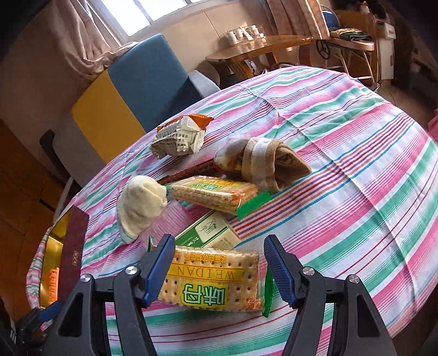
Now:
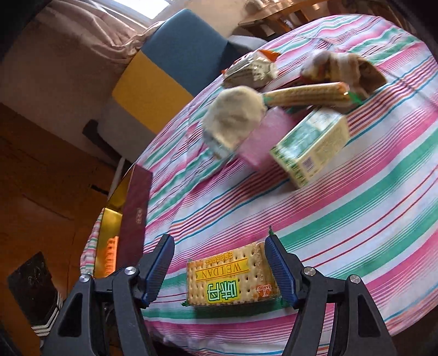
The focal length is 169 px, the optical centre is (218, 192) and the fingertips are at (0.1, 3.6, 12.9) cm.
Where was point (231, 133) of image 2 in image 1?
[134, 224]
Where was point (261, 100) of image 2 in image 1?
[164, 193]
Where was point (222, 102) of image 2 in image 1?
[129, 194]
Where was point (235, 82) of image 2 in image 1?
[161, 147]
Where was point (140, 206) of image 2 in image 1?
[76, 249]
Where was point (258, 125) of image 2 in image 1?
[158, 218]
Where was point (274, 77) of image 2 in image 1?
[197, 150]
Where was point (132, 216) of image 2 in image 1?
[70, 255]
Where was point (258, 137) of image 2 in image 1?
[158, 228]
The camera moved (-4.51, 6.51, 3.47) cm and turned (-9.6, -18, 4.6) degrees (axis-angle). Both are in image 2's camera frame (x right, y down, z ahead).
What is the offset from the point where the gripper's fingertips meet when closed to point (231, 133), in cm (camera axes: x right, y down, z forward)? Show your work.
Same point in image 1: (134, 224)
Lens distortion: too large to triangulate
Depth ≈ 15.0 cm
Right of the camera ≈ 1.2 cm
Down from the camera ≈ -5.5 cm
Offset = (right, down, depth) − fingertips = (1.2, -5.5, 15.0) − (0.1, 3.6, 12.9) = (1.1, -9.1, 2.1) cm
Between the fingers? no
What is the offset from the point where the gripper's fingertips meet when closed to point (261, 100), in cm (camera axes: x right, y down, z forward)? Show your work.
Same point in image 1: (164, 193)
Lens distortion: too large to triangulate
Depth ≈ 13.8 cm
Right of the camera ≈ 4.1 cm
Down from the camera ≈ -8.7 cm
Offset = (right, down, depth) − fingertips = (4.1, -8.7, 13.8) − (0.1, 3.6, 12.9) = (4.0, -12.3, 0.9) cm
Between the fingers? no
